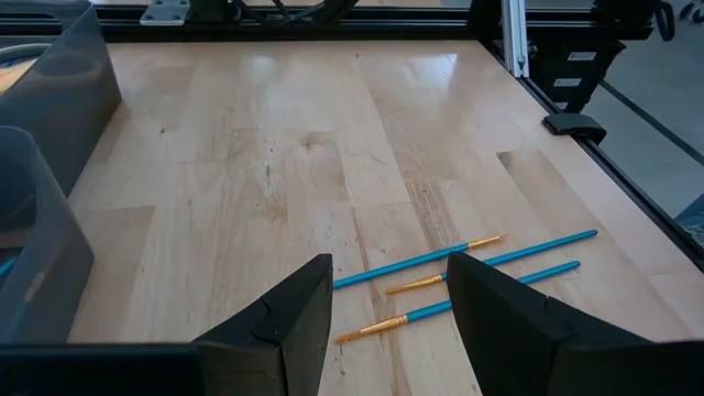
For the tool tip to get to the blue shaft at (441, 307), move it 4.1 centimetres right, 7.6 centimetres down and 8.2 centimetres forward.
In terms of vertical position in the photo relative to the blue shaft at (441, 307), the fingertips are further up.
